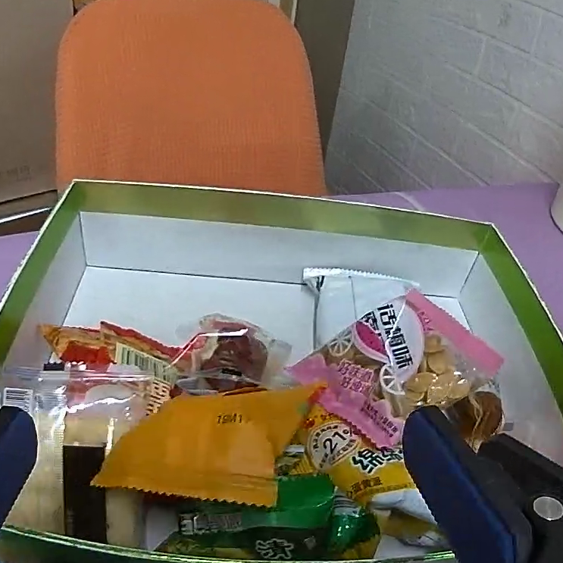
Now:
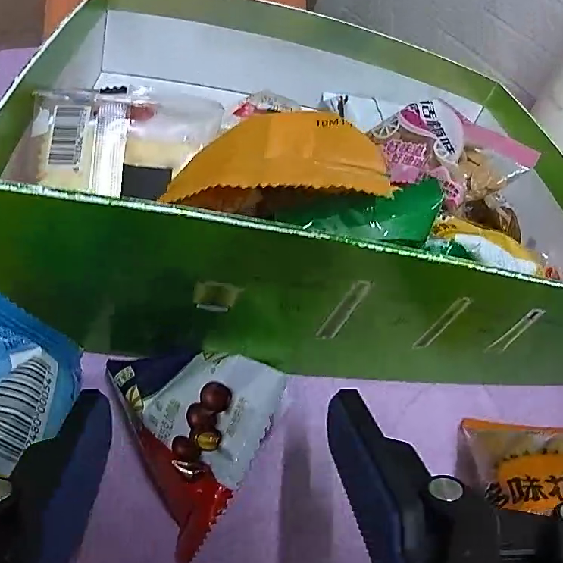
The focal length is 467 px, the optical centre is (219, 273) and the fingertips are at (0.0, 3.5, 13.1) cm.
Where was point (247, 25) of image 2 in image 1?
[221, 216]
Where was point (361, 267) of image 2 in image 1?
out of view
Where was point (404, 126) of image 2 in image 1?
[356, 345]
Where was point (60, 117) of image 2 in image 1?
[10, 400]
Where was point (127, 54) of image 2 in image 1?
[108, 249]
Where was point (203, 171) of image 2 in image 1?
[118, 465]
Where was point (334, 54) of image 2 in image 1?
[313, 231]
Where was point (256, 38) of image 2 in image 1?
[232, 227]
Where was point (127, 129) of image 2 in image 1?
[65, 413]
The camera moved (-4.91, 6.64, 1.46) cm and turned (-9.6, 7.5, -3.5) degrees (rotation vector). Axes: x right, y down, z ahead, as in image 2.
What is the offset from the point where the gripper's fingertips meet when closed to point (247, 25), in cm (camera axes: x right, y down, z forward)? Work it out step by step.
In image 1: (221, 216)
Lens distortion: too large to triangulate
Depth by eye ~ 24.9 cm
Right of the camera ~ 1.7 cm
Down from the camera ~ -14.7 cm
From the fingertips = (right, down, depth) - fingertips = (1.7, -14.7, 24.9) - (0.0, 3.5, 13.1) = (1.7, -18.2, 11.8) cm
Between the fingers? no
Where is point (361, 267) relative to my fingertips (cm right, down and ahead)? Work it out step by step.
In image 1: out of view, so can't triangulate
Depth by eye ~ 11.6 cm
Right of the camera = (x - centre x) * depth / focal length = (361 - 219) * 11.6 / 467 = 3.5 cm
Down from the camera = (y - centre y) * depth / focal length = (267 - 273) * 11.6 / 467 = -0.1 cm
From the fingertips = (right, down, depth) - fingertips = (3.5, -0.1, 11.6) - (0.0, 3.5, 13.1) = (3.5, -3.6, -1.5) cm
Between the fingers? no
